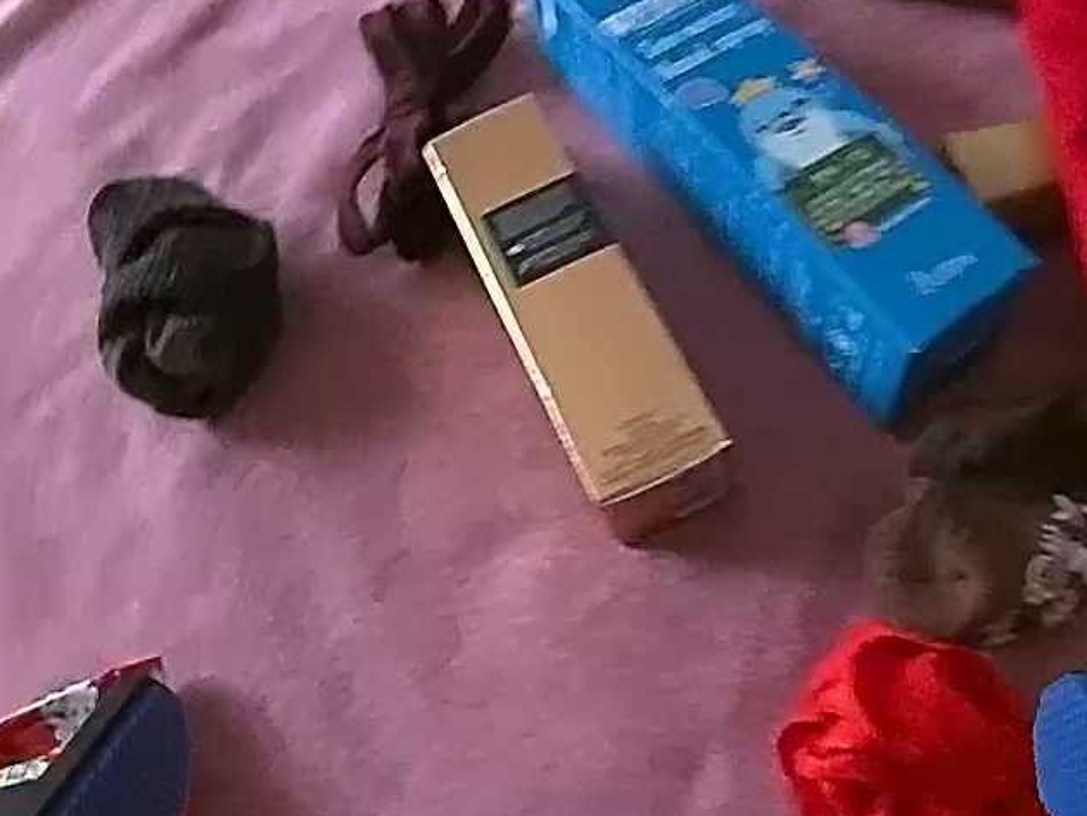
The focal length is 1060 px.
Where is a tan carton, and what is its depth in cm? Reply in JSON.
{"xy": [581, 318], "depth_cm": 26.7}
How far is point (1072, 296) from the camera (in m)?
0.292
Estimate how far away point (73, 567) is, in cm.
29.2
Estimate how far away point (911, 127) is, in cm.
32.4
